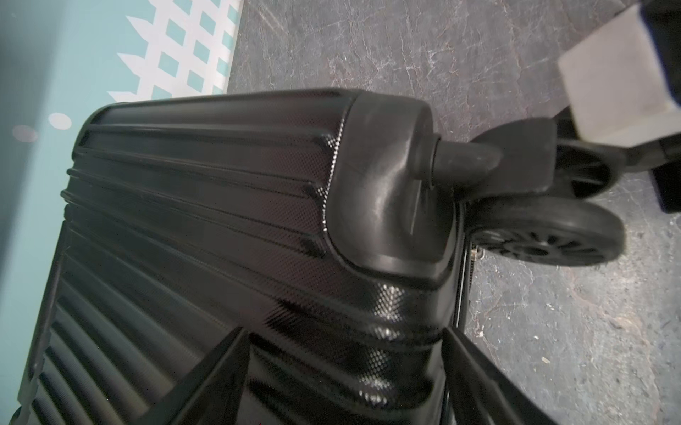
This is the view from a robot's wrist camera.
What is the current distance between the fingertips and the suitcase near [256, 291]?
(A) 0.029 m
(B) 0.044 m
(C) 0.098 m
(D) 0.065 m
B
